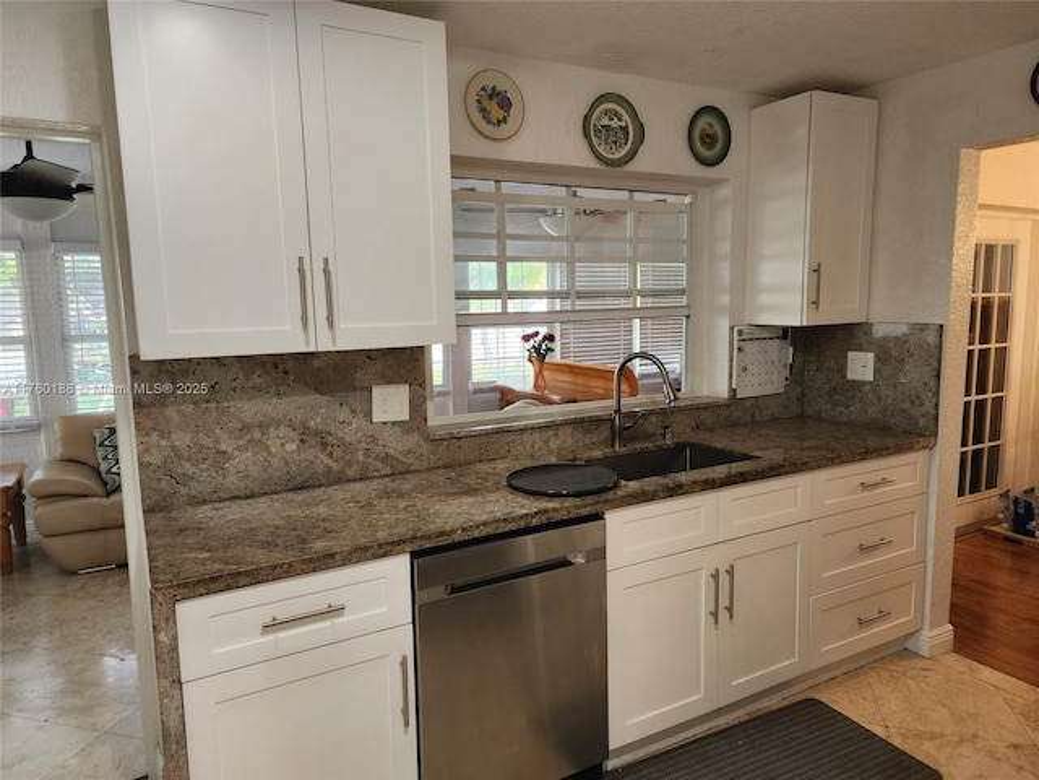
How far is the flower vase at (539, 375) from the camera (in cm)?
291.8
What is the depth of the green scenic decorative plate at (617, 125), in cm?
249.6
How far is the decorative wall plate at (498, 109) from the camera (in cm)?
225.0
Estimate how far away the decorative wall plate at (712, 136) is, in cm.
271.5
